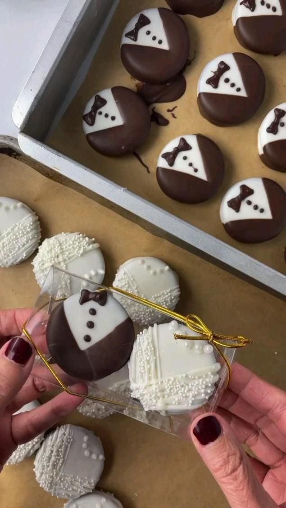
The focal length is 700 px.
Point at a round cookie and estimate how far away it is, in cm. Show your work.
Location: (90, 335)
Endpoints: (82, 289), (97, 380)
Apparent span = √((97 - 82)² + (380 - 289)²) = 92 px
Actual span ≈ 5.0 cm
Distance = focal length × actual span / apparent span = 700 × 5.0 / 92 = 38.0 cm
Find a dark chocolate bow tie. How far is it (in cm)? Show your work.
Location: (94, 110)
Endpoints: (87, 123), (102, 97)
Apparent span = √((102 - 87)² + (123 - 97)²) = 30 px
Actual span ≈ 2.1 cm
Distance = focal length × actual span / apparent span = 700 × 2.1 / 30 = 49.0 cm
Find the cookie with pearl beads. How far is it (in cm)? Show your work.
Location: (171, 369)
Endpoints: (138, 334), (204, 403)
Apparent span = √((204 - 138)² + (403 - 334)²) = 95 px
Actual span ≈ 5.1 cm
Distance = focal length × actual span / apparent span = 700 × 5.1 / 95 = 37.6 cm
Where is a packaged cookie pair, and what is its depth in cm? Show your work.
Location: (132, 351)
Endpoints: (30, 316), (222, 389)
Apparent span = √((222 - 30)² + (389 - 316)²) = 205 px
Actual span ≈ 11.2 cm
Distance = focal length × actual span / apparent span = 700 × 11.2 / 205 = 38.2 cm
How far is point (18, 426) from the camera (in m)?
0.434
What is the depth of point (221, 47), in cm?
51.9
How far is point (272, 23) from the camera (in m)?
0.499
